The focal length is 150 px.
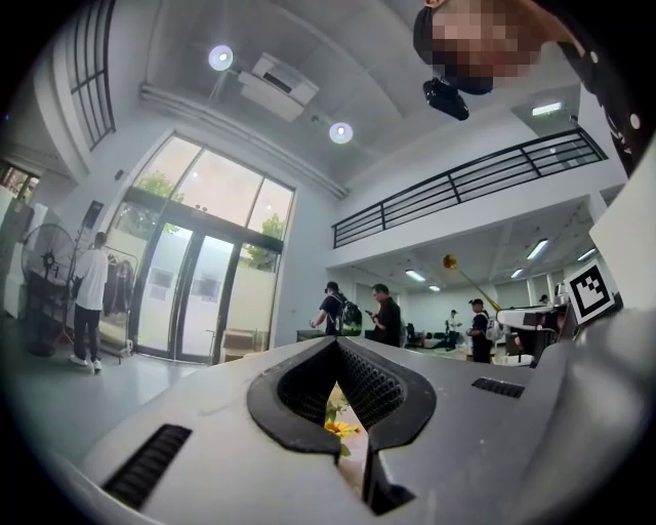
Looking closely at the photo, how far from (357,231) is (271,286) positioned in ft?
7.689

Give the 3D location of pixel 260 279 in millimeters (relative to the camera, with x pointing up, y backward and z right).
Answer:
(-374, -3006, -1470)

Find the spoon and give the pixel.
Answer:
[465,276]

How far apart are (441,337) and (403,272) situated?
356.6 centimetres

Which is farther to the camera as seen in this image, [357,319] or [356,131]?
[356,131]

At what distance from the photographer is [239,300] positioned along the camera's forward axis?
8.541ft

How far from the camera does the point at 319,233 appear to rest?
13.015 feet

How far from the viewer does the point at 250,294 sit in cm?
278.5

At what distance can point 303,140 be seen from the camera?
3.647 metres

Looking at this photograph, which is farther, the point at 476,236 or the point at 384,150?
the point at 384,150

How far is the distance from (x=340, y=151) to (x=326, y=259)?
3207 millimetres

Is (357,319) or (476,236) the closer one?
(357,319)

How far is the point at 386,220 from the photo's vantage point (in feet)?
10.045

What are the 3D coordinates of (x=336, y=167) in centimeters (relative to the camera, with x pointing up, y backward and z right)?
(298.9, -449.8, 13.7)

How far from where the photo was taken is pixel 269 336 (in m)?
2.818

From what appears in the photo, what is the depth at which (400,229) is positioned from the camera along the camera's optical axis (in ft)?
8.542

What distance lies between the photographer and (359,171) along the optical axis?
153.57 inches

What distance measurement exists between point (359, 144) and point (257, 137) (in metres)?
2.682
